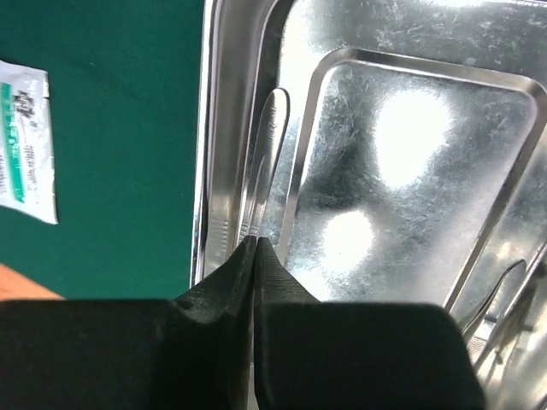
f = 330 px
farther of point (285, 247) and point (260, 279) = point (285, 247)
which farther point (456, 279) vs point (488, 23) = point (456, 279)
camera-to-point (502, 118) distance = 0.134 metres
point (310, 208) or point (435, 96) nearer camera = point (435, 96)
